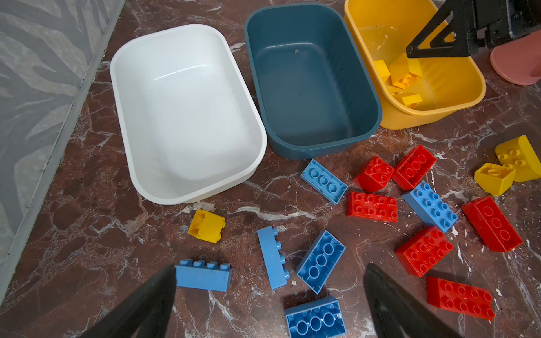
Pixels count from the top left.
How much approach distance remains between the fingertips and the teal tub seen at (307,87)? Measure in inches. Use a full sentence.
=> The gripper's remaining advance to be level with the teal tub seen at (307,87) is 12 in.
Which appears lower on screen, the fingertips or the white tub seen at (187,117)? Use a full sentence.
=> In the image, the fingertips appear lower than the white tub seen at (187,117).
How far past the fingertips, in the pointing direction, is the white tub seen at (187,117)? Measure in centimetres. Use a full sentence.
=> Only counting the approach direction, the white tub seen at (187,117) is forward of the fingertip plane by 25 cm.
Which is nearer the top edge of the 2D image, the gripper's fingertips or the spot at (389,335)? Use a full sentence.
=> The gripper's fingertips are closer to the top edge than the spot at (389,335).
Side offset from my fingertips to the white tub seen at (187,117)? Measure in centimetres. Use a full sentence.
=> I need to move sideways to line up with the white tub seen at (187,117), and the move is 13 cm left.
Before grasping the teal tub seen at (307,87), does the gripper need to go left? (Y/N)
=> N
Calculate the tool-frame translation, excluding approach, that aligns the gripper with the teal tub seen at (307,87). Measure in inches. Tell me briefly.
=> Move the gripper 3 in right and 2 in up.
